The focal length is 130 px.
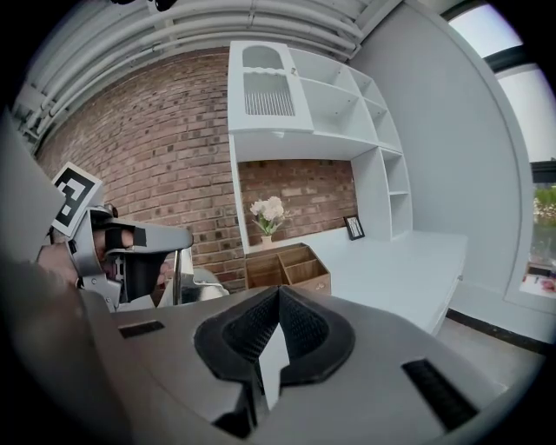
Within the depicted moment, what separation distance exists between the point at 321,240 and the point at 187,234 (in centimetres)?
67.7

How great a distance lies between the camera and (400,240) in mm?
565

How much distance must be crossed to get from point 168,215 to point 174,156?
0.33 meters

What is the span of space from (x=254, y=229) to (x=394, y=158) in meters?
1.00

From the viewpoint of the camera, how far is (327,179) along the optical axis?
802 millimetres

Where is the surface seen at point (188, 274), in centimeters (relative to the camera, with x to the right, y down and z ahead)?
(-12.1, 6.9, 14.7)

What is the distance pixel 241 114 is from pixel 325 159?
1.965ft

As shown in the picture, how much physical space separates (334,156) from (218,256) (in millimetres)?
877

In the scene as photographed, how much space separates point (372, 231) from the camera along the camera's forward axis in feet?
2.27

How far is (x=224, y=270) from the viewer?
0.68 m

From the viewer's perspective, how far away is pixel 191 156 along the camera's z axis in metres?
0.60

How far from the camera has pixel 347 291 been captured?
314 millimetres

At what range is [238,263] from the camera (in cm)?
69.4

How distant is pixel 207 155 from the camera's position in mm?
623

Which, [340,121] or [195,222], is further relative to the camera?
[340,121]

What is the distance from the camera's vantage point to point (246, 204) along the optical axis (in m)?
0.69

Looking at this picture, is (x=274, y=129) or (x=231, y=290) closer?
(x=274, y=129)

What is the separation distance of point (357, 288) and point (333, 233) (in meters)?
0.45

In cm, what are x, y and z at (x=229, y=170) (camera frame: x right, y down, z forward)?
(-27.0, -27.7, 65.9)

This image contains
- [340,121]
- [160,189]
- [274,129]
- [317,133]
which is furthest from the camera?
[340,121]

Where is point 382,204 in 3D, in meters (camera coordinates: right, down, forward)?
(0.554, -0.093, 0.598)

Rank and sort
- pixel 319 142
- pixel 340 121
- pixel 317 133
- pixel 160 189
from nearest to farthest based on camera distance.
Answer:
pixel 317 133 → pixel 319 142 → pixel 160 189 → pixel 340 121

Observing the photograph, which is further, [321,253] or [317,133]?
[321,253]
